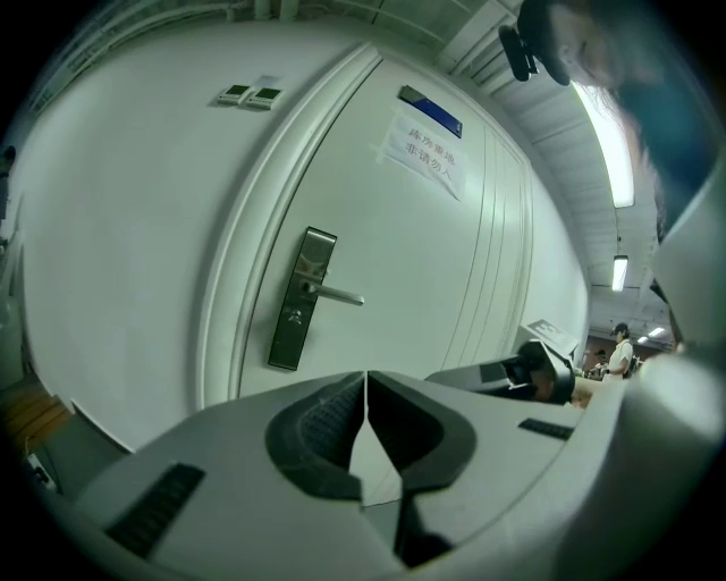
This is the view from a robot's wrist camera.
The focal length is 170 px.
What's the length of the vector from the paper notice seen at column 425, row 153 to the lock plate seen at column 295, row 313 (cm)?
My estimate is 61.0cm.
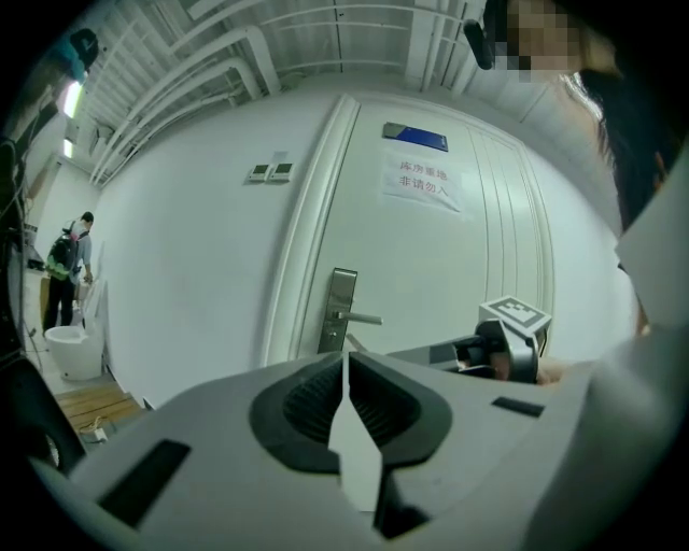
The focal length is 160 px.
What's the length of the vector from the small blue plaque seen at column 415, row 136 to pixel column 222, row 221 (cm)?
My estimate is 89.0cm.
